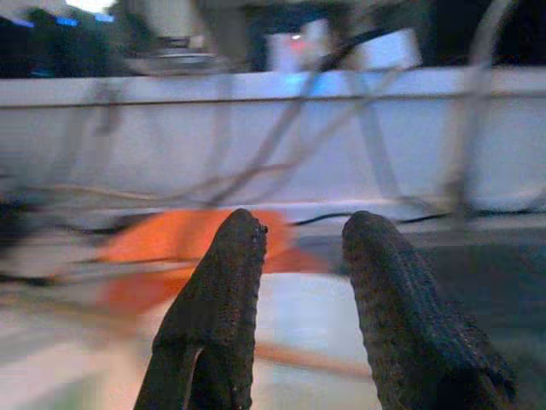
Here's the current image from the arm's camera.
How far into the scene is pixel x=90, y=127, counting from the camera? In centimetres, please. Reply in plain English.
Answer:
From the viewpoint of this photo, pixel x=90, y=127 is 51.1 cm away.
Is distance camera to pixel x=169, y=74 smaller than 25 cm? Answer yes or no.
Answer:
no
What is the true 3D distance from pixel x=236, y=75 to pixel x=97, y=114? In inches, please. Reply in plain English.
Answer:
The direct distance between pixel x=236, y=75 and pixel x=97, y=114 works out to 8.4 in.
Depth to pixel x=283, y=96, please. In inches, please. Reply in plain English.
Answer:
Pixel x=283, y=96 appears at a camera distance of 19.6 in.
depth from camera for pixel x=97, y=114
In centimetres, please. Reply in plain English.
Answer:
From where the picture was taken, pixel x=97, y=114 is about 50.7 cm away.
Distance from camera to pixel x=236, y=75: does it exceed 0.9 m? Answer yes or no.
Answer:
no
